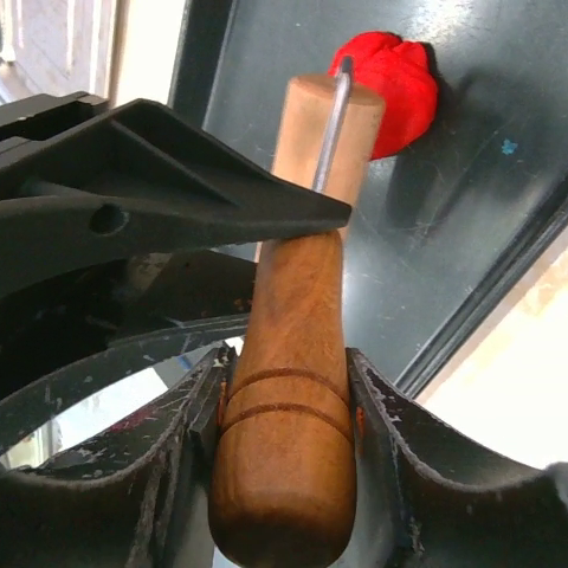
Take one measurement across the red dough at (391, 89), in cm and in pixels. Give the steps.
True size ≈ 5.6 cm
Edges: (363, 33), (416, 139)
Size in pixels = √((416 − 363)² + (139 − 33)²) = 119 px
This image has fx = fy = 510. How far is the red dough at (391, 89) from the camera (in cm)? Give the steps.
Depth = focal length × true size ÷ size in pixels = 510 × 5.6 ÷ 119 = 24.0 cm
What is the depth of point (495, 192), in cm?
22.5
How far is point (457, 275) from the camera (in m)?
0.252
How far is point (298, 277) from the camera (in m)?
0.148
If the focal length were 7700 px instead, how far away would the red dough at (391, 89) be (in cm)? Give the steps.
Depth = focal length × true size ÷ size in pixels = 7700 × 5.6 ÷ 119 = 362.4 cm
